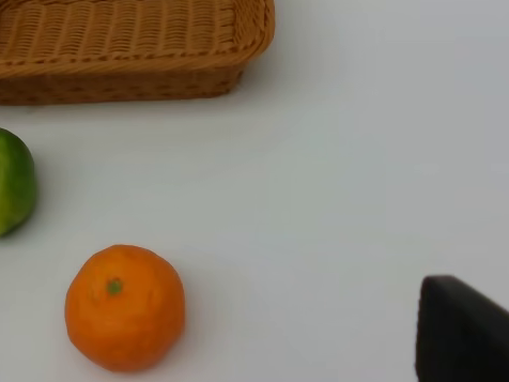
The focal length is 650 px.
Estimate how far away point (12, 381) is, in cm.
39.9
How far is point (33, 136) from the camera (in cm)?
54.3
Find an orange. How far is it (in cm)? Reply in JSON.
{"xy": [124, 307], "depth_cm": 35.9}
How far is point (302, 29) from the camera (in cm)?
61.1
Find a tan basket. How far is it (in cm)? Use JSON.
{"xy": [157, 15], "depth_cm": 64.8}
